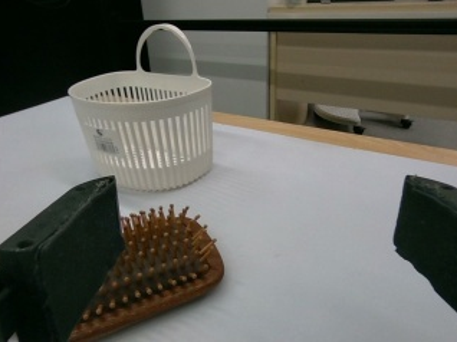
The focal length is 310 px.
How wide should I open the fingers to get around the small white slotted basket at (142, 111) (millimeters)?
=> 144
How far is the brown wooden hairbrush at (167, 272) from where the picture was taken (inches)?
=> 8.1
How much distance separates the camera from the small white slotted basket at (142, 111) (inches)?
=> 11.1
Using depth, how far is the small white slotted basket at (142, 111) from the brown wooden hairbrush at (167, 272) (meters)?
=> 0.148
